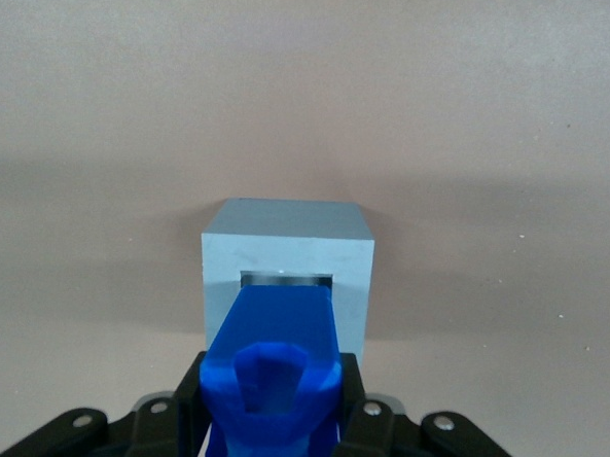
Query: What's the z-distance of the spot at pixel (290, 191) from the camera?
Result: 277 millimeters
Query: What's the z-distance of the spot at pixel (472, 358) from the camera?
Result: 320 millimeters
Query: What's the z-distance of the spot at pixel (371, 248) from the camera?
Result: 207 millimeters
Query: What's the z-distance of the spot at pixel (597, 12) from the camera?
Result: 245 millimeters
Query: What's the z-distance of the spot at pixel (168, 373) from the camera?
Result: 321 millimeters
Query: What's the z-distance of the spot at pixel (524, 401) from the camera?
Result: 334 millimeters
